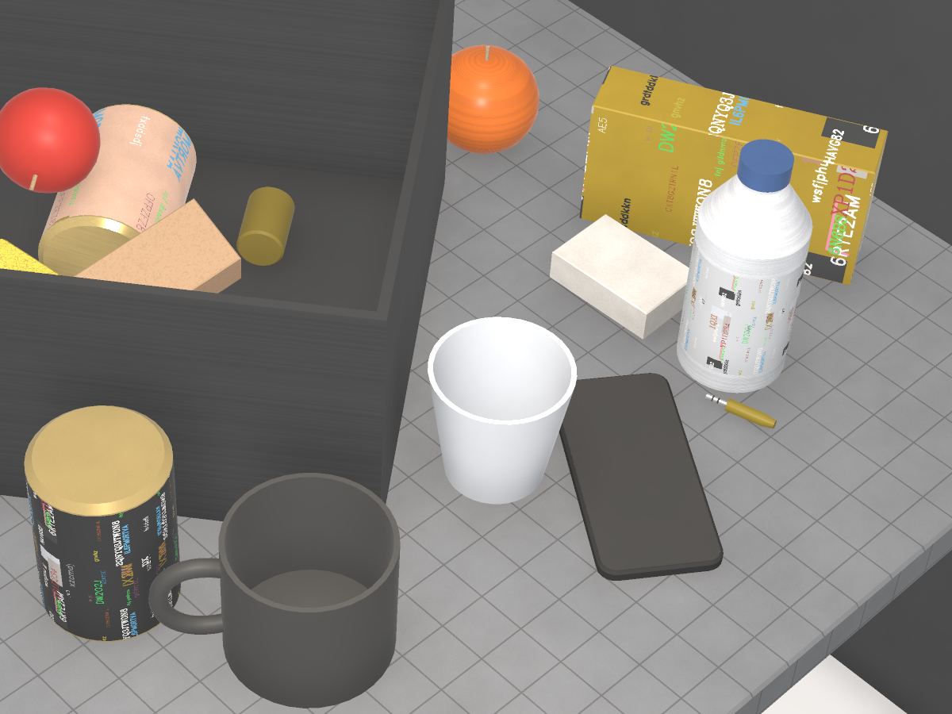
<question>Report the depth value at point (133, 550). I need it in m.</question>
<answer>1.16</answer>
<question>The cup at (499, 389) is how far from the camera? I need it in m.</question>
<answer>1.31</answer>
<question>Need depth of the bottle at (745, 274) from the camera. I need it in m.</question>
<answer>1.30</answer>
